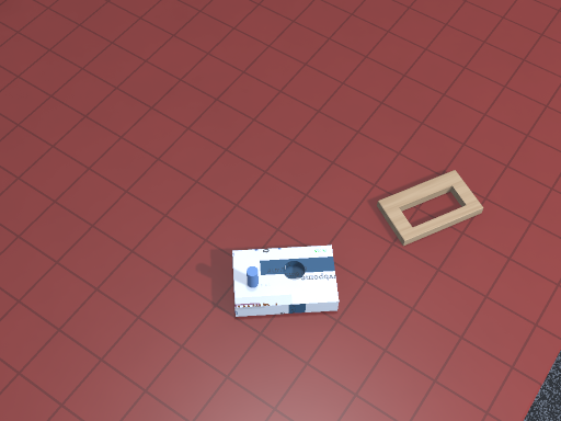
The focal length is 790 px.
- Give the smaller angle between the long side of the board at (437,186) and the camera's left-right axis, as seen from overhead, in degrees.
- 26 degrees
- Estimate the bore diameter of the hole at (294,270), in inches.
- 0.7 inches
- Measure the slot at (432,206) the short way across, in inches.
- 0.9 inches
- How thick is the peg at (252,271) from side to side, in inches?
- 0.4 inches
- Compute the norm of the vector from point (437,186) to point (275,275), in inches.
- 6.9 inches
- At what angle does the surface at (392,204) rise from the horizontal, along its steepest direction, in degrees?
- 0 degrees
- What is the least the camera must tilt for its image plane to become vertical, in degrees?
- 56 degrees
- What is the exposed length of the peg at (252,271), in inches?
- 0.8 inches
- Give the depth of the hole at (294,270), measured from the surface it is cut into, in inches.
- 0.3 inches
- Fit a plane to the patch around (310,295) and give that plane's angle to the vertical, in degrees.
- 90 degrees
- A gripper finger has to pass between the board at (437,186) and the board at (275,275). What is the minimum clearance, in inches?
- 2.4 inches
